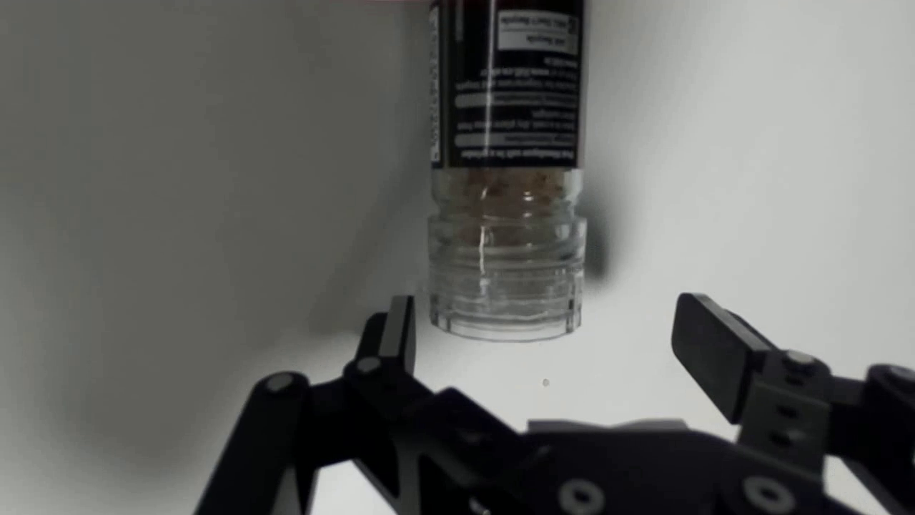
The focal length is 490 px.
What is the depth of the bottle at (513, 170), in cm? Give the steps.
True size ≈ 3.8 cm
Opposite edges: (432, 170), (580, 170)
Size in the image = 580 - 432 = 148 px
Distance from the camera = focal length · true size / size in the image = 490 · 3.8 / 148 = 12.6 cm
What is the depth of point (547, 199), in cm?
12.3
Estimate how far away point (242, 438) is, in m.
0.091
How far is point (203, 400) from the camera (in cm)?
13.7
